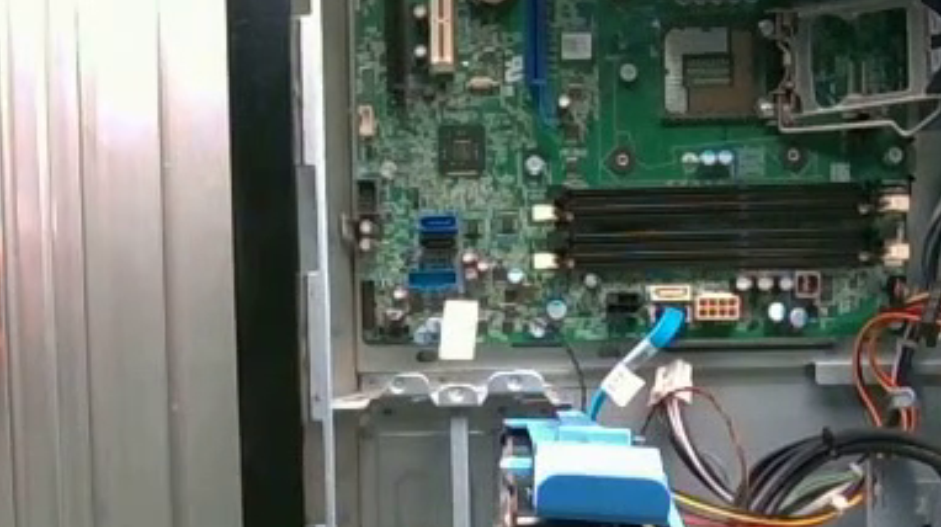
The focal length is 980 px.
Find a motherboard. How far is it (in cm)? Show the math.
Location: (646, 30)
Edge pixels: (357, 72), (933, 68)
Span in pixels = √((933 - 357)² + (72 - 68)²) = 576 px
Physical span ≈ 24.5 cm
Distance = focal length · physical span / span in pixels = 980 · 24.5 / 576 = 41.7 cm
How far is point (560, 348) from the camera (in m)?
0.439
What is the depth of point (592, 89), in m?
0.429
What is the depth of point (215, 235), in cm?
46.1
